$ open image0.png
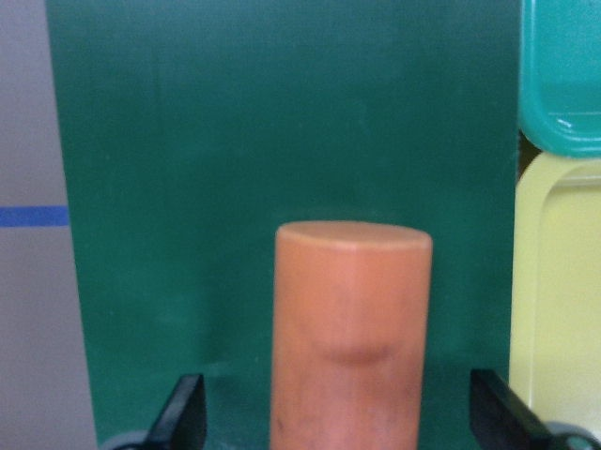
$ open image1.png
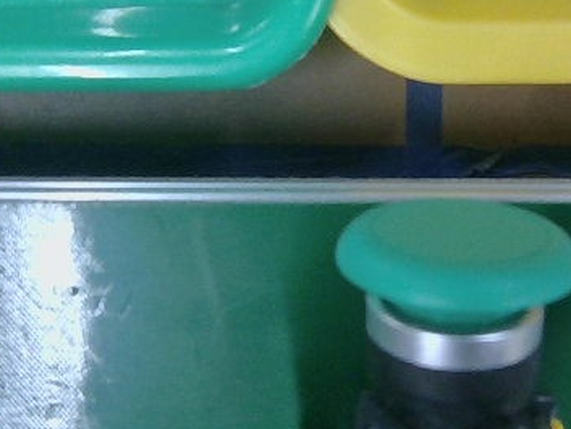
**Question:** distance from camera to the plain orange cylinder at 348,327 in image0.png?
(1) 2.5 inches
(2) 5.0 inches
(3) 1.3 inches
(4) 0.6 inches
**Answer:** 2

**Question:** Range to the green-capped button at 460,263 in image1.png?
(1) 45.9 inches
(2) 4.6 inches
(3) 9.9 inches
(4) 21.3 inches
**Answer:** 2

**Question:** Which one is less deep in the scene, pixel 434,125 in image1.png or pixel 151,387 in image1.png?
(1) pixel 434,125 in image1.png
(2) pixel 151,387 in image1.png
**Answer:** 2

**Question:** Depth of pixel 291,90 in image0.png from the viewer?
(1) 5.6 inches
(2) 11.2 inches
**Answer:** 1

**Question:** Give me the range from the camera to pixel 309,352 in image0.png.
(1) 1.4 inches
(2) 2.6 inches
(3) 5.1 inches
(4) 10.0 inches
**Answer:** 3

